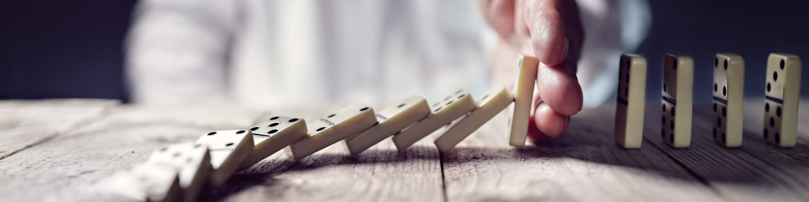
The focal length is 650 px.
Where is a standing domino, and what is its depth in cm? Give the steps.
Location: (630, 101)
Opposite edges: (628, 148), (633, 55)
Apparent size = √((633 − 628)² + (148 − 55)²) = 93 px
Physical size ≈ 4.8 cm
Depth = focal length × physical size / apparent size = 650 × 4.8 / 93 = 33.5 cm
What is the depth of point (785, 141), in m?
0.340
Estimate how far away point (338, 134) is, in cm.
32.7
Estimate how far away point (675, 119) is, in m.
0.338
